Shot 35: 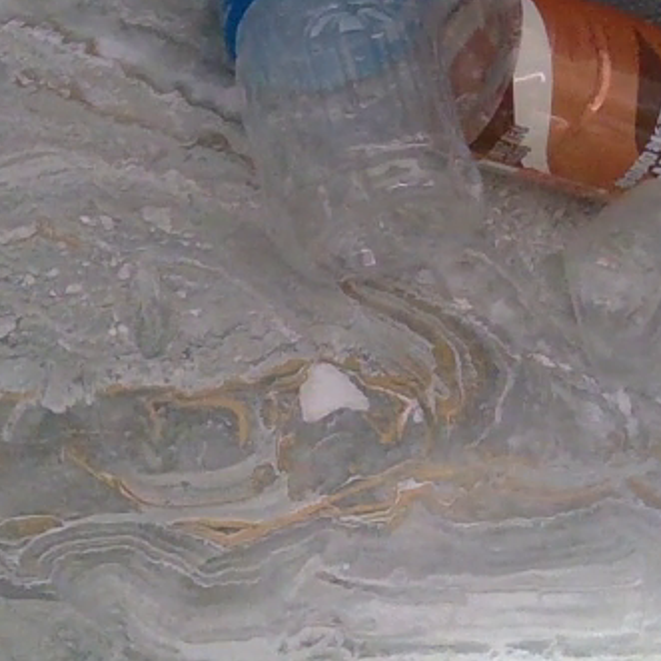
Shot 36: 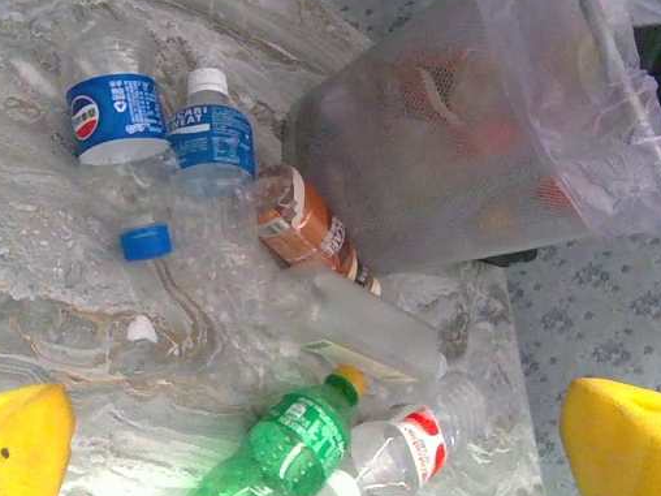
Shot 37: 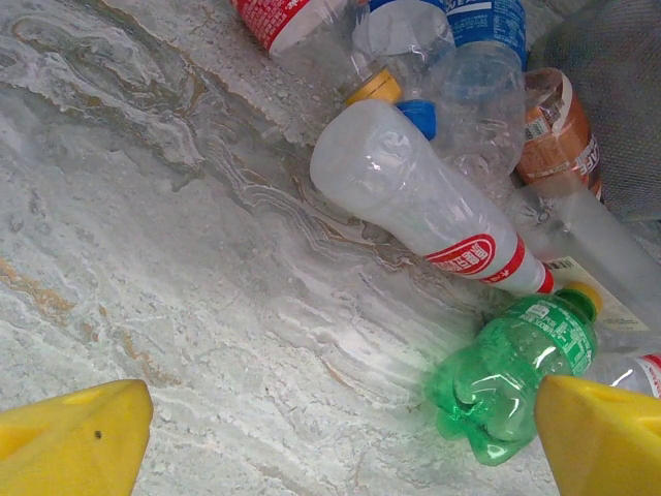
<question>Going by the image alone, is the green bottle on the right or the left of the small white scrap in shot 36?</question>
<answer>right</answer>
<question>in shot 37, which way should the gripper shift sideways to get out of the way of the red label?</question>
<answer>left</answer>
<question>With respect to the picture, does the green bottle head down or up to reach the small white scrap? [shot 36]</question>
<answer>up</answer>
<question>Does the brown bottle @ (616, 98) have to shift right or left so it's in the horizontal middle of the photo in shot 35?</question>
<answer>left</answer>
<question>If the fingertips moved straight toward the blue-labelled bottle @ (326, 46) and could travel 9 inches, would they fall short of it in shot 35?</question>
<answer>no</answer>
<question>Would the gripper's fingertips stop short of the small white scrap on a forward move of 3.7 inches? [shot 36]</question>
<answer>yes</answer>
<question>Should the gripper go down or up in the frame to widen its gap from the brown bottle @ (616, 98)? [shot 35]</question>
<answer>down</answer>
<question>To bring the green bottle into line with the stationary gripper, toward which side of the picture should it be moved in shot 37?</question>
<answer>left</answer>
